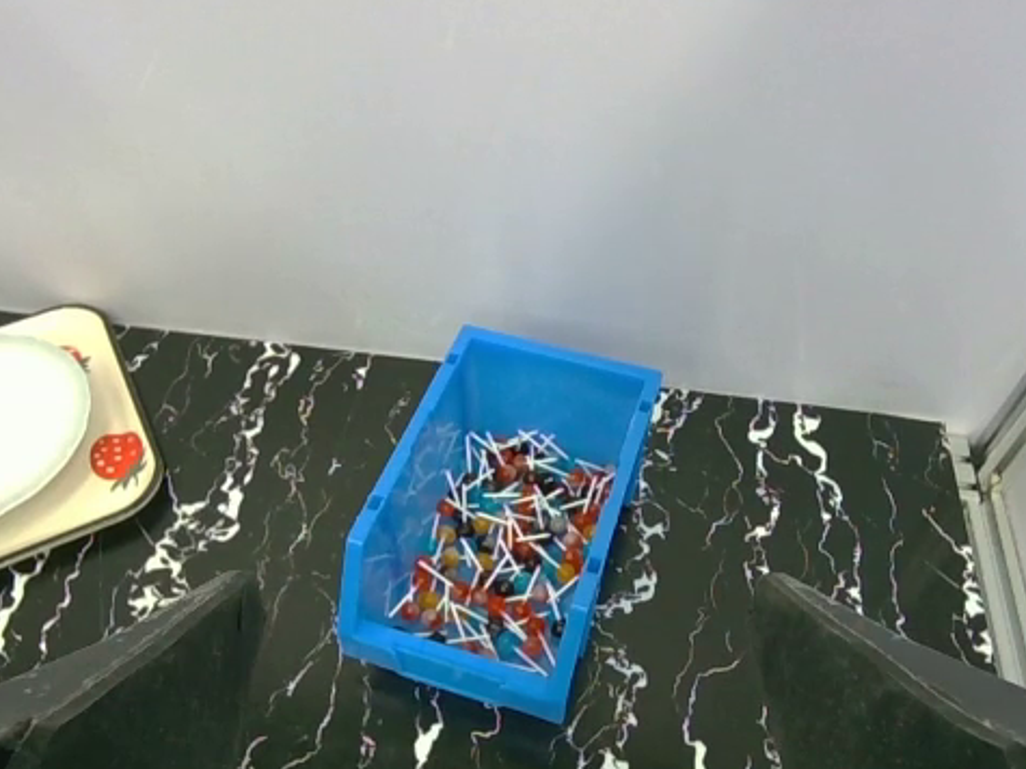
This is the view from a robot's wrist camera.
Any idea how wide the blue plastic bin is? Tell me briefly.
Answer: roughly 0.152 m
How far does the blue plastic bin extend at its longest? Tell me briefly.
Answer: 0.249 m or so.
In this picture, how far from the camera is the blue plastic bin? Tell me briefly.
Answer: Approximately 0.647 m.
